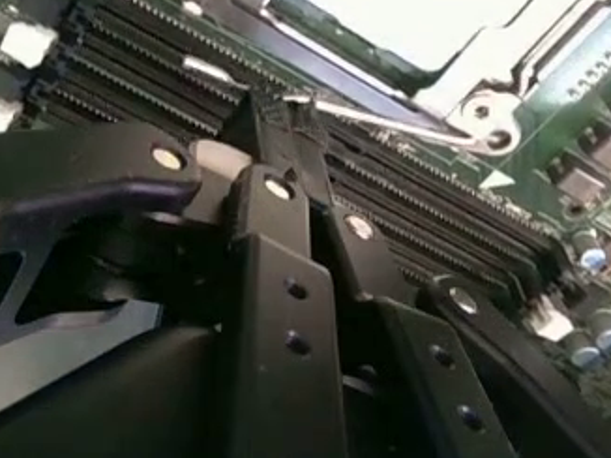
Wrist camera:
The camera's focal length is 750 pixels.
Please identify which of the spot at (79, 194) and the spot at (377, 68) is nearest the camera.
The spot at (79, 194).
Is the camera more than 40 cm away from the spot at (478, 47)?
No.
What's the range from the camera to the spot at (128, 151)?
10.5 cm.
Estimate the distance from the camera to the spot at (568, 122).
18.1 cm.
Tell me: the spot at (580, 0) or the spot at (14, 273), which is nearer the camera?
The spot at (14, 273).
Give me the direct distance from the spot at (128, 151) to the spot at (377, 68).
7.8 cm.
In the actual world, the spot at (478, 47) is how far from the spot at (79, 194)?
10.0 cm.
